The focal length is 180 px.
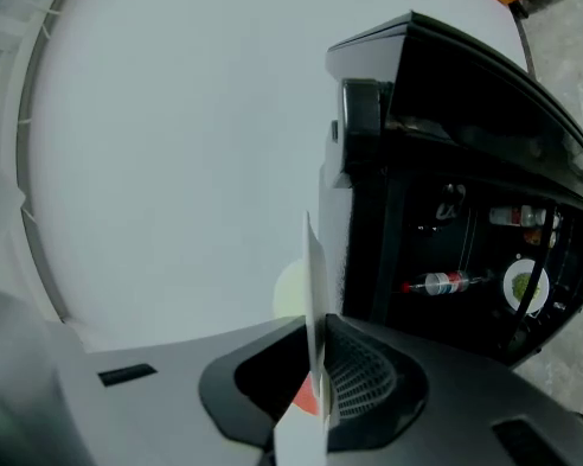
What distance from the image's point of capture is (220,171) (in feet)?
1.391

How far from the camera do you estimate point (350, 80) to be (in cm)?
4.7

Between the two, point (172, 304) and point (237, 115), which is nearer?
point (237, 115)

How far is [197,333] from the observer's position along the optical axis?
58.9 centimetres

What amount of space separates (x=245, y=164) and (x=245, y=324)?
0.485 m

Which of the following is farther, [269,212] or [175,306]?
[175,306]

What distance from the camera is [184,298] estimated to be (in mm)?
545

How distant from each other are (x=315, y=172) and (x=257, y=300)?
40.0cm

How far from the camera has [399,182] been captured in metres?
0.088

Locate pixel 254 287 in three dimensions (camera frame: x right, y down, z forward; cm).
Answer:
(-11.0, 15.8, 51.2)

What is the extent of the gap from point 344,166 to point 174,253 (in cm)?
57.9

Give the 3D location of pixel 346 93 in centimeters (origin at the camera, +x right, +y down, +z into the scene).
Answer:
(1.7, -4.6, 4.8)

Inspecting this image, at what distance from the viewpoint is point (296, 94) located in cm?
35.7

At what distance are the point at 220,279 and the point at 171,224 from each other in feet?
0.694

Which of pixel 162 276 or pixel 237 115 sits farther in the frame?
pixel 162 276

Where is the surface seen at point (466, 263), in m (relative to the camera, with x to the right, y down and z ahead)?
(0.502, 0.096, 0.375)

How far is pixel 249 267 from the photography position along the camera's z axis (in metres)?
0.494

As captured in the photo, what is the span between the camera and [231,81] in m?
0.354

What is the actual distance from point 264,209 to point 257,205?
0.065ft

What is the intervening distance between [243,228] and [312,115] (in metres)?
0.325

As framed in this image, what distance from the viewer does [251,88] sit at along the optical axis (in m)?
0.357
